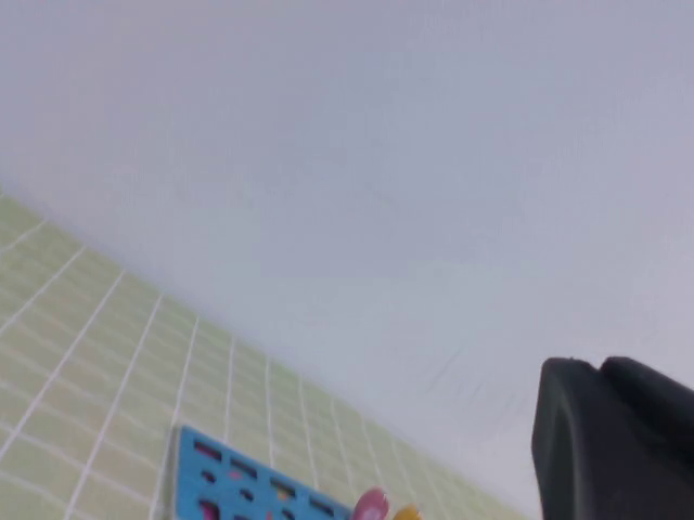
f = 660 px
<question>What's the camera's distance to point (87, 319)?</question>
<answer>60.5 centimeters or so.</answer>
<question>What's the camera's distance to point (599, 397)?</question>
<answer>9.6 centimeters or so.</answer>
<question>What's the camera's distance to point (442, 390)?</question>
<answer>86.3 centimeters or so.</answer>
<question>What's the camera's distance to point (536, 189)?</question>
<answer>79.4 centimeters or so.</answer>
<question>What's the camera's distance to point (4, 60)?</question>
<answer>68.0 centimeters or so.</answer>
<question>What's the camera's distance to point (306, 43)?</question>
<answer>70.6 centimeters or so.</answer>
